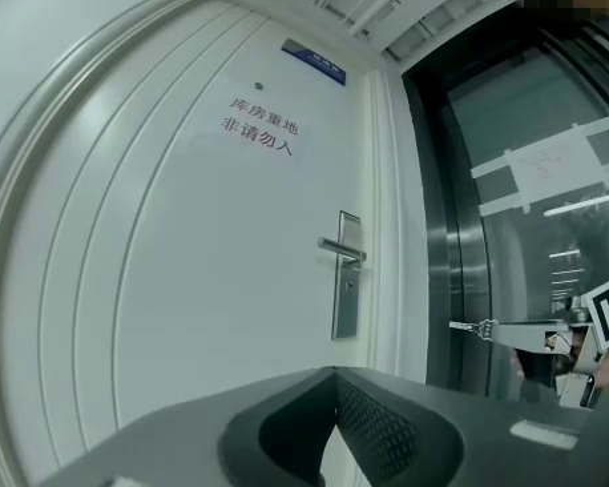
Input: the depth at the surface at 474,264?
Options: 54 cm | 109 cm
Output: 54 cm
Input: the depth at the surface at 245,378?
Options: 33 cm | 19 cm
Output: 33 cm
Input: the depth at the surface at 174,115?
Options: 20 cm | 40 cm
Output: 40 cm
